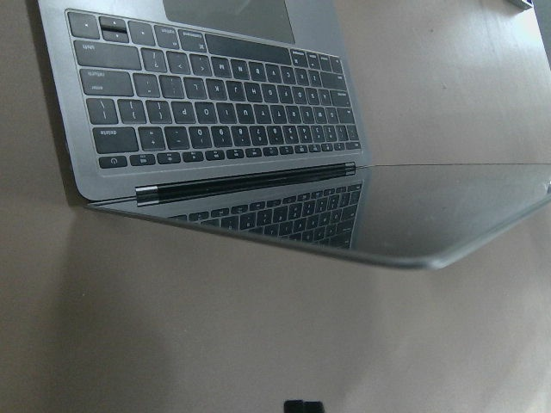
Prompt: Out of point (410,31) and point (541,394), which one is the farther away?
Response: point (541,394)

Prompt: How far into the scene is point (68,32), counting from the camera?
Response: 24.4 cm

Prompt: So how far is point (68,32) from point (410,31)?
Response: 49.2 cm

